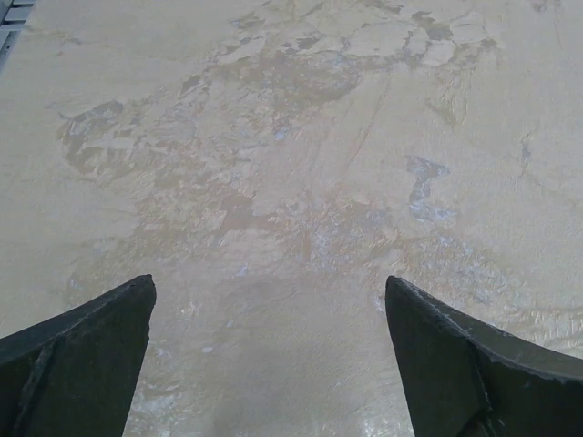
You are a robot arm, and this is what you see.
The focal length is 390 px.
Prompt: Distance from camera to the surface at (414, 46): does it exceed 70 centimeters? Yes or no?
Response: no

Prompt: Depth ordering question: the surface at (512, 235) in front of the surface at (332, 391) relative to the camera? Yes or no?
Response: no

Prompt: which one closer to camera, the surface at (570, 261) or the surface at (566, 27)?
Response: the surface at (570, 261)

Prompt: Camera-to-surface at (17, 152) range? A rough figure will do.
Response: 30 centimeters

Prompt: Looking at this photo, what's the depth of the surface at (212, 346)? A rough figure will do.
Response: 23 centimeters

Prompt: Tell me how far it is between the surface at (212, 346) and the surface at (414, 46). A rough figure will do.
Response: 31 centimeters

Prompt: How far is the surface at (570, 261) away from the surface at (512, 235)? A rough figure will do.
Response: 4 centimeters

